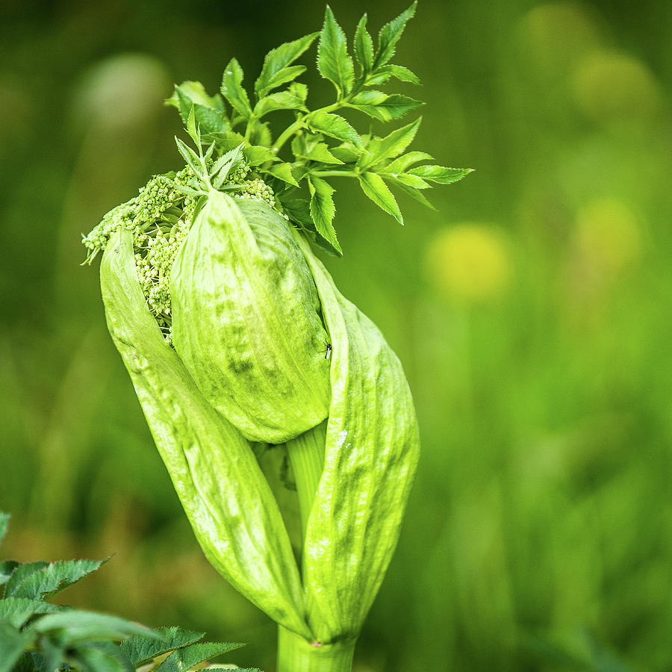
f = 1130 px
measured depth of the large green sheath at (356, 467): 33.1 centimetres
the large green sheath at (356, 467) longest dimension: 11.9 centimetres
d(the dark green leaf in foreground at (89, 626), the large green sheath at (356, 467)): 10.2 centimetres
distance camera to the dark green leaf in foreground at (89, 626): 25.4 centimetres
